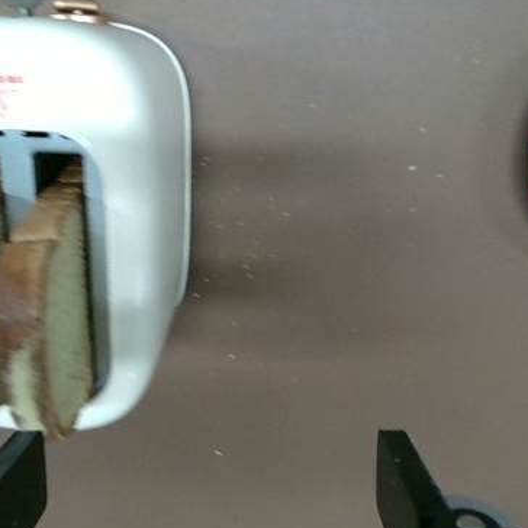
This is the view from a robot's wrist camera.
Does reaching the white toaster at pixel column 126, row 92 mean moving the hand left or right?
left
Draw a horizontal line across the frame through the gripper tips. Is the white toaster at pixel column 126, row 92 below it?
no
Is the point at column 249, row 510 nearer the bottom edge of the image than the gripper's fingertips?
yes
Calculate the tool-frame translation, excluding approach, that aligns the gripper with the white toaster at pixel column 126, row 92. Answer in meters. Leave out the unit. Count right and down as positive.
(-0.046, -0.117)
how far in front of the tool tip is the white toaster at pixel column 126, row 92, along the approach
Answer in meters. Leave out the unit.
0.106
